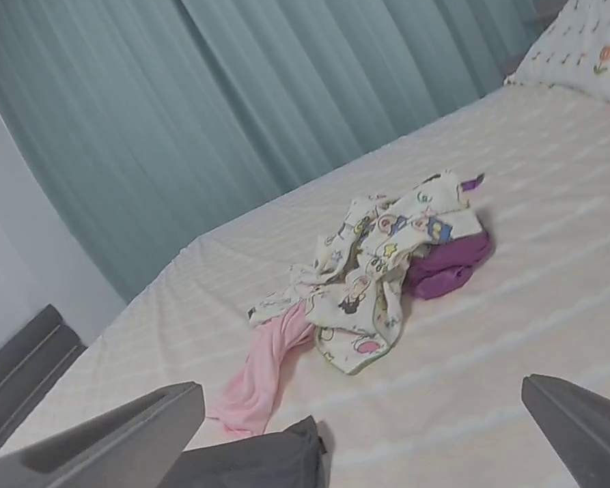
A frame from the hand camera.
If you stretched a string from the surface at (463, 452) straight to the surface at (116, 239), how long would it be (feet)? 8.5 feet
Which is closer to where the photo was taken from, the surface at (268, 30) or the surface at (463, 452)? The surface at (463, 452)
How far is the surface at (449, 250) from where the picture was taken (feet)? 1.4 feet
dist the surface at (439, 440) to the surface at (268, 30) (feet)? 5.7 feet
How far away from the viewer does the surface at (320, 31) sit (feet)? 4.8 feet
How far back from the lens is the surface at (439, 440) (feet)? 0.9 feet
Check whether the distance from the camera to the surface at (116, 239) exceeds 3 feet. Write 1 for yes and 0 for no. 1
Estimate the real-world distance between the surface at (29, 247) and the surface at (449, 250). (in feet) 9.0 feet
